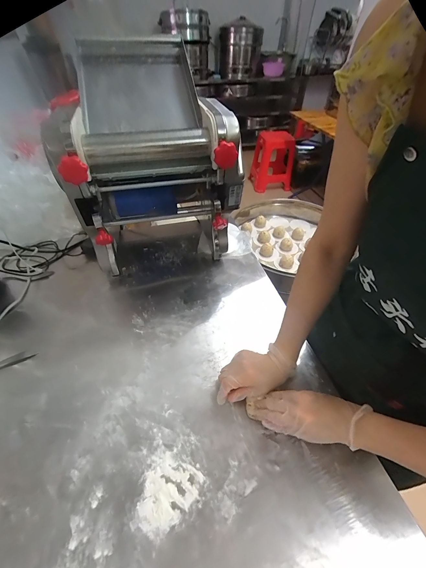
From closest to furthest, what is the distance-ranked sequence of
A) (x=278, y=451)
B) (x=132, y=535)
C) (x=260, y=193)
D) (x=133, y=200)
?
1. (x=132, y=535)
2. (x=278, y=451)
3. (x=133, y=200)
4. (x=260, y=193)

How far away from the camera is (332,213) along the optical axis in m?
0.372

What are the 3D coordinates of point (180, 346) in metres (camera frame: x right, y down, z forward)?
(-0.069, 0.133, 0.534)

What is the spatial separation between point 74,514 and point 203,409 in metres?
0.226

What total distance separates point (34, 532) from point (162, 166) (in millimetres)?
622

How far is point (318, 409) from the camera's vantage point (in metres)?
0.376

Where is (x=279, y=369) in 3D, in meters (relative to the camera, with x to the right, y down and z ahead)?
(0.116, 0.149, 0.434)

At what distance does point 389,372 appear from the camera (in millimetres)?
351

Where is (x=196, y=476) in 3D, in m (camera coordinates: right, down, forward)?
(-0.025, 0.296, 0.384)

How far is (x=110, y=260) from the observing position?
624 mm

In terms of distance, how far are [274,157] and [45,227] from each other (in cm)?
224.4

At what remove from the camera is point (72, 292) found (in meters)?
0.709

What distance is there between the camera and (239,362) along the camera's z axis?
45.6 cm

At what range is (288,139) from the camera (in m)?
2.372

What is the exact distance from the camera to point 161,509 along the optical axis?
35.6cm

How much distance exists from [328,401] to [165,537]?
0.297 metres

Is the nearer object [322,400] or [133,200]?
[322,400]

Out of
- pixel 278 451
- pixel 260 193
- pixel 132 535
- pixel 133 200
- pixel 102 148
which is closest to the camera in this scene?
pixel 132 535

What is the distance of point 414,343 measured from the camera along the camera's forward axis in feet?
0.950

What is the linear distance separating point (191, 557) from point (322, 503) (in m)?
0.197

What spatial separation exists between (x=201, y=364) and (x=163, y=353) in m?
0.083

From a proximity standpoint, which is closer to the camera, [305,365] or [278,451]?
[278,451]

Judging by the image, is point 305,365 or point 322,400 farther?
point 305,365
